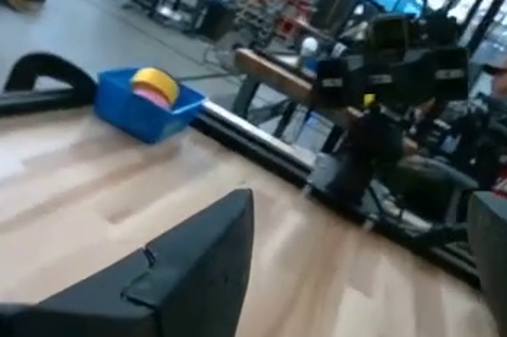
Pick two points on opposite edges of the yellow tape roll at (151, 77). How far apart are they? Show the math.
Physical span ~ 6.1 cm
Edge pixels: (136, 73), (178, 92)
Span in pixels = sqrt((178 - 136)**2 + (92 - 73)**2) = 46 px
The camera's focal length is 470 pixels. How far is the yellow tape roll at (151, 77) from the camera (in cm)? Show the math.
Distance from the camera = focal length * physical span / span in pixels = 470 * 6.1 / 46 = 62.3 cm
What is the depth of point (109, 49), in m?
4.09
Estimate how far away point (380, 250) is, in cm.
65.3
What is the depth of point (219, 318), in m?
0.08
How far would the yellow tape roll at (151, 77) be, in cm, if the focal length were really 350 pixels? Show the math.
Distance from the camera = focal length * physical span / span in pixels = 350 * 6.1 / 46 = 46.4 cm
